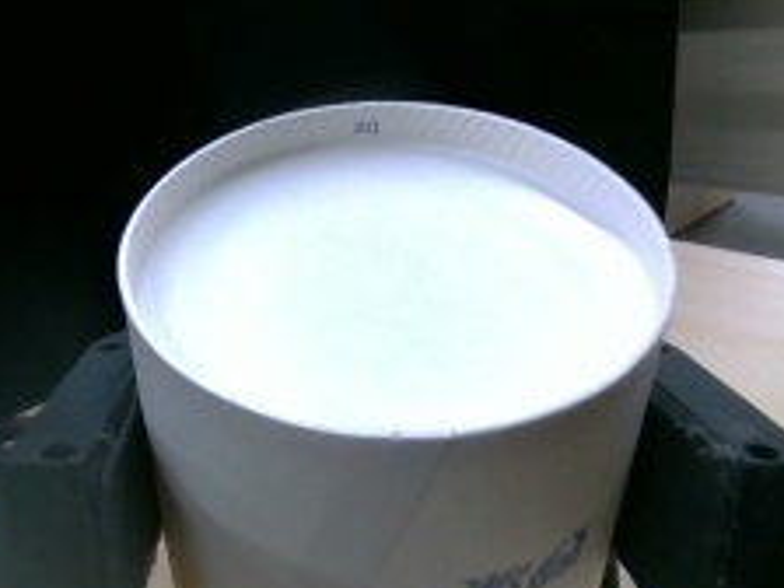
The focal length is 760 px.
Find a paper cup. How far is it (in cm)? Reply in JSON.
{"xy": [397, 264], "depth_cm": 8.1}
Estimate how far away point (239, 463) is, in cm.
6.7
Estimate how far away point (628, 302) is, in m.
0.075
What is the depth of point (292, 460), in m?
0.064
